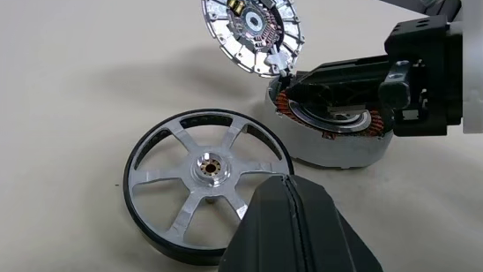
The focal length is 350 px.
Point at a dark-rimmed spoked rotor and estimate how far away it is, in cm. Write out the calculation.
Position in the image: (211, 171)
Edge pixels: (149, 236), (248, 118)
Size in the image = sqrt((248 - 149)**2 + (236 - 118)**2) = 154 px
True size ~ 8.2 cm
Depth = focal length * true size / size in the image = 350 * 8.2 / 154 = 18.6 cm
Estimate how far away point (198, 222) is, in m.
0.175
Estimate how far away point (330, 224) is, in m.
0.070
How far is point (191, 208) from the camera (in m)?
0.165
